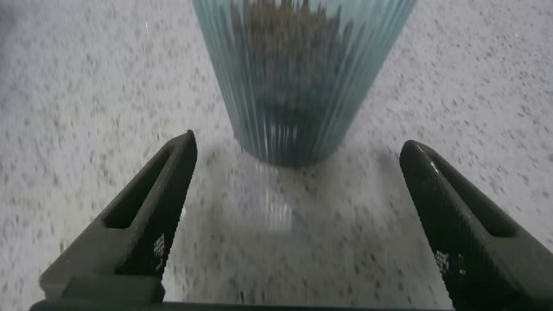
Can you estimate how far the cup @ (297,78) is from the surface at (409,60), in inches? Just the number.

5.8

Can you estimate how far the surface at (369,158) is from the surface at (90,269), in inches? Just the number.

5.5

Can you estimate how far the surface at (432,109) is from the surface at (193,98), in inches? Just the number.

6.1

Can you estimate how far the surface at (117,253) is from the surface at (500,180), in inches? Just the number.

7.3

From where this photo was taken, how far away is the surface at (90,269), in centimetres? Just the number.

6.4

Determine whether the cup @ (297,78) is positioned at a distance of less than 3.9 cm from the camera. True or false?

false

